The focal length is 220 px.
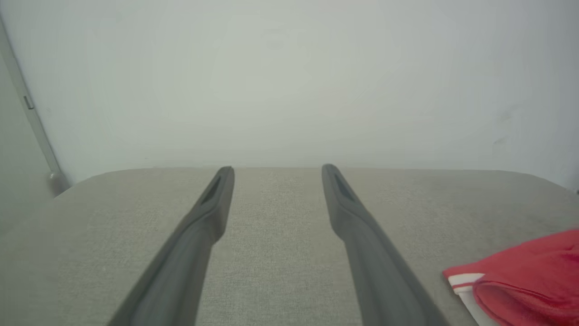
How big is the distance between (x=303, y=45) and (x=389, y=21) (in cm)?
22.1

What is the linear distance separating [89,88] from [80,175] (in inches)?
12.07

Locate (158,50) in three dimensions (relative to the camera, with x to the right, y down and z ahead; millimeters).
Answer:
(-324, -260, 541)

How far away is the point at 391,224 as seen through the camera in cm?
32.1

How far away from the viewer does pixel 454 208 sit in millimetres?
365

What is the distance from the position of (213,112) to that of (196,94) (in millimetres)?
60

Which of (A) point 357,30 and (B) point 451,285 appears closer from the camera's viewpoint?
(B) point 451,285

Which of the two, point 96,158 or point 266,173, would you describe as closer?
point 266,173

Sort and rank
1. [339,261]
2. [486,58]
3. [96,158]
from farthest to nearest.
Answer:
[96,158]
[486,58]
[339,261]

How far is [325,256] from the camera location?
0.886 feet

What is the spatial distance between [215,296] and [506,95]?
0.904m

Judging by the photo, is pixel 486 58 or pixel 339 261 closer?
pixel 339 261

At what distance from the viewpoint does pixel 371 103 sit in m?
0.626

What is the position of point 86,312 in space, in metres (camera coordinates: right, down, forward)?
(-0.194, 0.152, 0.198)

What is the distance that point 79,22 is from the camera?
50.2 centimetres

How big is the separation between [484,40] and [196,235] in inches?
32.36

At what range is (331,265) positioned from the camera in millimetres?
259

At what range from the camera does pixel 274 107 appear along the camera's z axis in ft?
2.021

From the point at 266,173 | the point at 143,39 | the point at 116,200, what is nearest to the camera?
the point at 116,200

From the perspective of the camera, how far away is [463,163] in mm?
729

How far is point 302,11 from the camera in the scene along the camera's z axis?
1.721ft

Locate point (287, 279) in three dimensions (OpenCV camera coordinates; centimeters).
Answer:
(0.0, 13.8, 24.2)

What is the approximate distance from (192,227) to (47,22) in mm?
782
